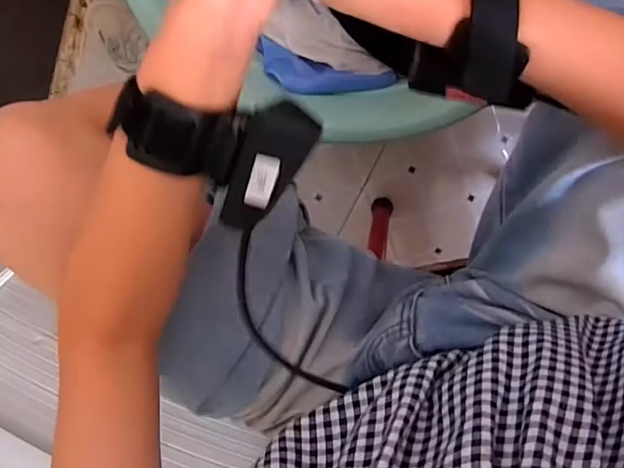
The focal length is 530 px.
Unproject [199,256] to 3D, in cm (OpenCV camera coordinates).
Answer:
(-7.2, 1.5, 33.3)

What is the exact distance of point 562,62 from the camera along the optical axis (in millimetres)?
203

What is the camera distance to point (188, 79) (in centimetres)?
22.7

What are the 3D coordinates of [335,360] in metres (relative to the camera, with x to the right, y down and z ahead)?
(0.020, 0.098, 0.400)

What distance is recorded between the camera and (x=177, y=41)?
21.6 centimetres

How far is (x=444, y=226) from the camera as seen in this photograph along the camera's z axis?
2.472 feet

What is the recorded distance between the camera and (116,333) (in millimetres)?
259

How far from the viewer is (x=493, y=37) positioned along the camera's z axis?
202 mm

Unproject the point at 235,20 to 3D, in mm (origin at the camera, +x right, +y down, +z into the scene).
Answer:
(-34, -96, 222)

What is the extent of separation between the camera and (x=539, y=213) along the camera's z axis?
355 millimetres

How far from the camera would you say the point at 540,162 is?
1.191 feet

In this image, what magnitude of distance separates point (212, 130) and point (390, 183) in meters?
0.518

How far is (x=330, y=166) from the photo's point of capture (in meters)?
0.741
